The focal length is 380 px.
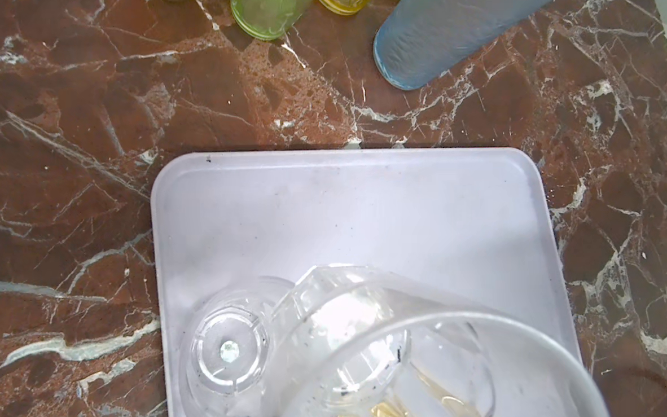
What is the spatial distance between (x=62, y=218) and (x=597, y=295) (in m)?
0.518

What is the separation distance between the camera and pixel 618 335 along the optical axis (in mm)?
457

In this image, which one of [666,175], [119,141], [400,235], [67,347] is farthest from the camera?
[666,175]

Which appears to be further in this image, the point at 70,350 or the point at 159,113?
the point at 159,113

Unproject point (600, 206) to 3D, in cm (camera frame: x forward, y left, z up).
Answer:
(49.0, -29.8, 0.1)

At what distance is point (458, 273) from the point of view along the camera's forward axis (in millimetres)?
370

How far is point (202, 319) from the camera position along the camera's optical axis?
9.91 inches

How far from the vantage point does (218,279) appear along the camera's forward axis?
0.265m

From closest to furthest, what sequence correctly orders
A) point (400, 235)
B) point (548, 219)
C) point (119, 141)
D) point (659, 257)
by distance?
point (119, 141) < point (400, 235) < point (548, 219) < point (659, 257)

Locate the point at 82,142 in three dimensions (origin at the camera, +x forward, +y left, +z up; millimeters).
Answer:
(243, 176, 43)

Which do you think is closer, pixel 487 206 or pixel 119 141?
pixel 119 141

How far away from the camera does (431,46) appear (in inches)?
13.10

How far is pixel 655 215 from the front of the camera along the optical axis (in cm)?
53.6

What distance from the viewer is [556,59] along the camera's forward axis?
1.677ft

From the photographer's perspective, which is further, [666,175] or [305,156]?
[666,175]

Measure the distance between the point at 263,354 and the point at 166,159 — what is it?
5.97 inches

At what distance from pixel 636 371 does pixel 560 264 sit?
155 millimetres

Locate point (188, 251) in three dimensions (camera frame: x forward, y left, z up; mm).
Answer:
(259, 105, -29)

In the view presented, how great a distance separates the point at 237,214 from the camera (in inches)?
11.09

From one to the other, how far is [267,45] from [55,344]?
0.267 metres

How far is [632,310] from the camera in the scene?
0.477m

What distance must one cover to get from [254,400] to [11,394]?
152 mm

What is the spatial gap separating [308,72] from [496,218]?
22.7 centimetres
